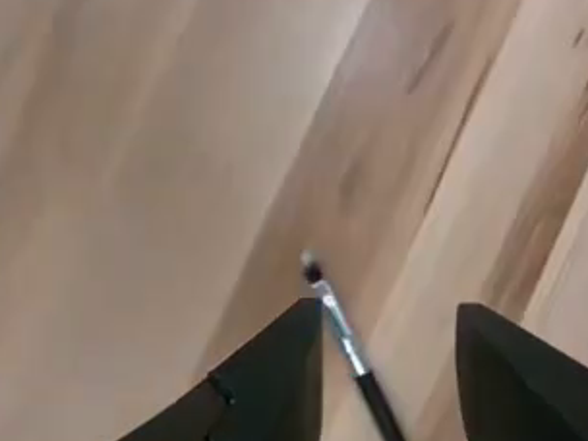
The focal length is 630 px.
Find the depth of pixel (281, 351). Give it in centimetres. 8.4 cm from the camera.
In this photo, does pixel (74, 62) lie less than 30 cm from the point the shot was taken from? yes
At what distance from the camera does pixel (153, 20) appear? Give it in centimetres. Estimated at 18.0 cm.
